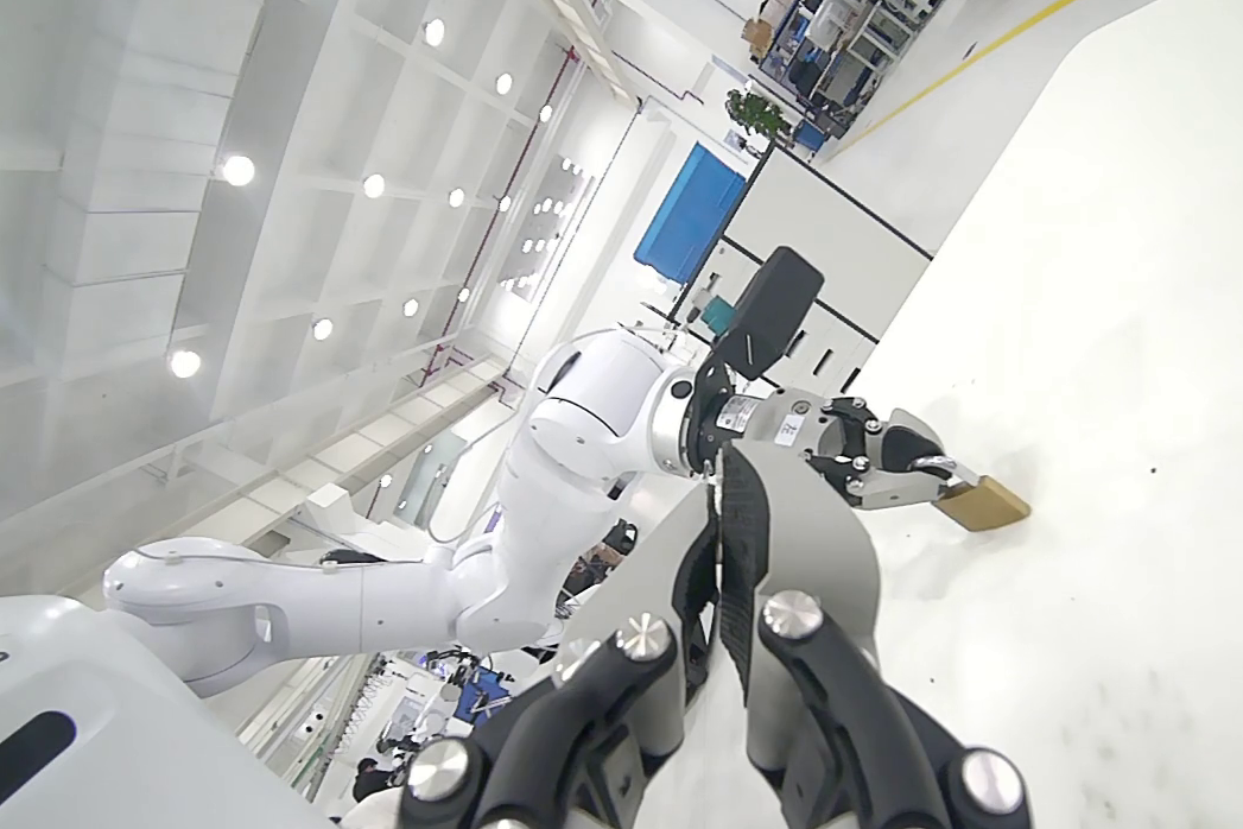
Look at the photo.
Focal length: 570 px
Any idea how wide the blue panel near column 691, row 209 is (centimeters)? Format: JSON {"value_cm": 22}
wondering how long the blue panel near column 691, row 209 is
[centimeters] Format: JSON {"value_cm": 43}
